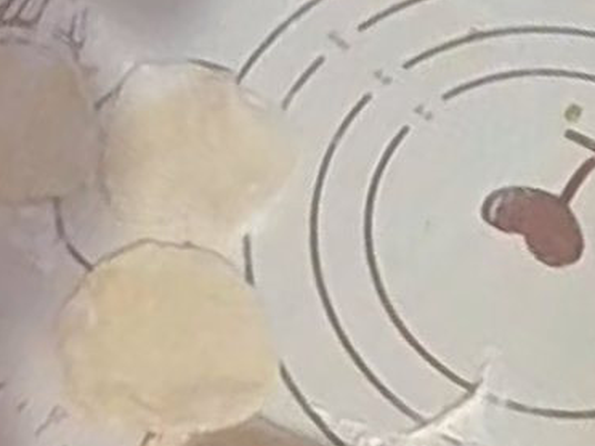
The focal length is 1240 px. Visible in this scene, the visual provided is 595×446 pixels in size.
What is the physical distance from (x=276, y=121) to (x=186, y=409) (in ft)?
0.34

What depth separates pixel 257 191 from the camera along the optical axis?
401mm

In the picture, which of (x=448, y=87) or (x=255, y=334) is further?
(x=448, y=87)

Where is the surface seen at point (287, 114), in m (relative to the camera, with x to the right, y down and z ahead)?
(-0.003, -0.036, 0.415)

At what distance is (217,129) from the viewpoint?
41.1 centimetres

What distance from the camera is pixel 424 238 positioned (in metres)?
0.40

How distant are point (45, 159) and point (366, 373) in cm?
12.8

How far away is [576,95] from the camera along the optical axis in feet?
1.38

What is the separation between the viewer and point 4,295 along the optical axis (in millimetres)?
386

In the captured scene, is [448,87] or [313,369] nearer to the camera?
[313,369]

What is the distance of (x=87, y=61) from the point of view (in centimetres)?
42.4

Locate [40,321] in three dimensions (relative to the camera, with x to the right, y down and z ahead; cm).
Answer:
(-8.0, 3.1, 38.1)

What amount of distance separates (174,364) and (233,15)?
0.427ft

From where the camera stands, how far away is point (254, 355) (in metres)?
0.38

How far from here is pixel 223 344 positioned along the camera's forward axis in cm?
37.7

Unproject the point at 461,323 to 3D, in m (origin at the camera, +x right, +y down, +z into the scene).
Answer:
(0.050, 0.031, 0.383)

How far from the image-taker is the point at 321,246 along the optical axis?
1.293 ft

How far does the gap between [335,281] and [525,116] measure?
0.289 ft

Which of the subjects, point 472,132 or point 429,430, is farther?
point 472,132

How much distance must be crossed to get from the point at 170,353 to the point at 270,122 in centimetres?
8.8

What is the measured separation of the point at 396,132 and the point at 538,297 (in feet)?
0.24
